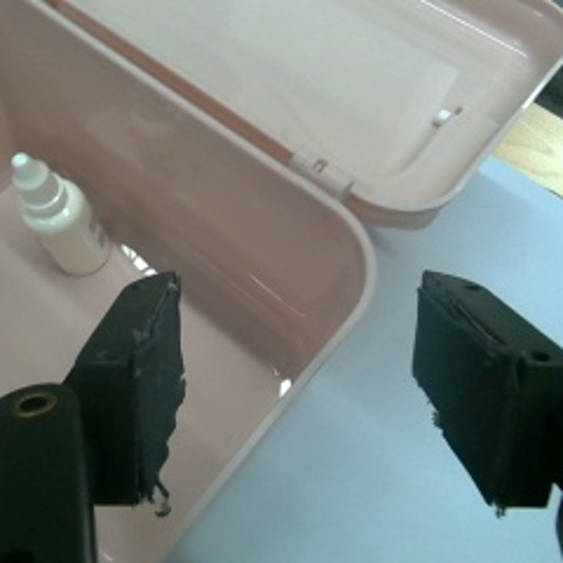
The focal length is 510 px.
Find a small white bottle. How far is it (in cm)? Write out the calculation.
Pixel: (57, 212)
Edge pixels: (33, 229), (80, 194)
Span in pixels = sqrt((80 - 33)**2 + (229 - 194)**2) = 59 px
Physical span ~ 2.7 cm
Distance from the camera = focal length * physical span / span in pixels = 510 * 2.7 / 59 = 23.3 cm
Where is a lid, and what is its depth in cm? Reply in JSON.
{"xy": [378, 87], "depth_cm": 22.2}
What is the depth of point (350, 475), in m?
0.242
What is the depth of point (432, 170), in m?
0.191
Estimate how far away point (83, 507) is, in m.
0.052
